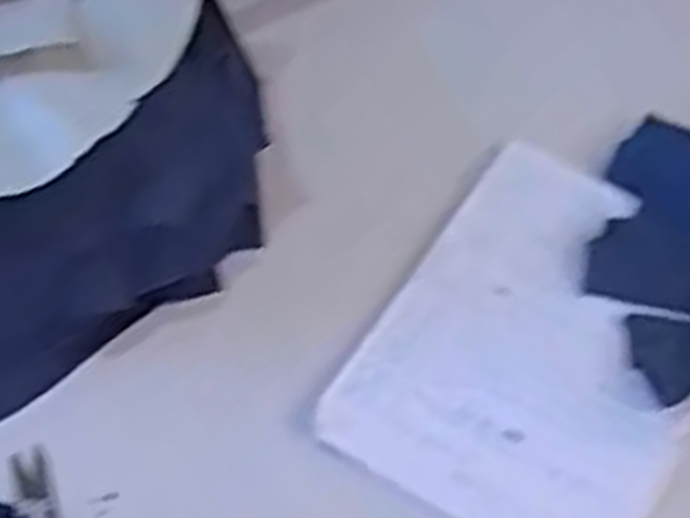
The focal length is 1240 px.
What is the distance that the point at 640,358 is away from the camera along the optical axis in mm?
859

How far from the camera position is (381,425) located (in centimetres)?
80.8

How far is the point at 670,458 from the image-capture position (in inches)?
32.10

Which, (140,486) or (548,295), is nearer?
(140,486)

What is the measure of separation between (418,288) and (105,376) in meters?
0.228

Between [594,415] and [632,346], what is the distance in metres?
0.064

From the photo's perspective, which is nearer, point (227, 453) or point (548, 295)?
point (227, 453)

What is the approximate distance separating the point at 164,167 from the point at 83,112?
6.4 centimetres

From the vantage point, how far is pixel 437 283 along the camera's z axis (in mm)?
885

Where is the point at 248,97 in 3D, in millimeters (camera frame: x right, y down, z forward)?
(-72, -120, 916)

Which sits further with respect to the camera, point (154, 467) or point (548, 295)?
point (548, 295)

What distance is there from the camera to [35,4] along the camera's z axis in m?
0.881

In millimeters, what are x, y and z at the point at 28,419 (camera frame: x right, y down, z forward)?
(-206, 105, 794)

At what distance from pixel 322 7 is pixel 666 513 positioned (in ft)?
1.651

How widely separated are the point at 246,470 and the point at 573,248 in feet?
0.976

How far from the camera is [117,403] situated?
31.71 inches

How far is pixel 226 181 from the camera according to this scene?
0.852 metres

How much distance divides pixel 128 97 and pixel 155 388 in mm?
194

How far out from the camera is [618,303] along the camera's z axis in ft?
2.904

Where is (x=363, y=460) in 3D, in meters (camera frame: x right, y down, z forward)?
(0.011, 0.128, 0.792)

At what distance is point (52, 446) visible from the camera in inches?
30.79
